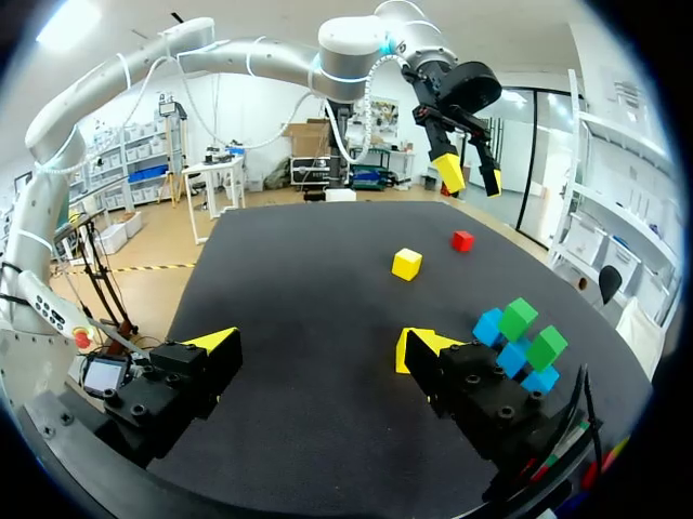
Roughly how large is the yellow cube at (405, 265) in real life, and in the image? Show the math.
Real size ≈ 4.1 cm
Edges: (400, 277), (413, 251)
Apparent size = √((413 - 400)² + (277 - 251)²) = 29 px
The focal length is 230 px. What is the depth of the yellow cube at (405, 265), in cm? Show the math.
Depth = focal length · real size / apparent size = 230 · 4.1 / 29 = 32.5 cm
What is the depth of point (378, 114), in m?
3.950
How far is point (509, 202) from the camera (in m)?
2.898
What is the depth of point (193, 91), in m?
2.839
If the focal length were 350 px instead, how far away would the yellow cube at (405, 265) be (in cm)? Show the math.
Depth = focal length · real size / apparent size = 350 · 4.1 / 29 = 49.5 cm
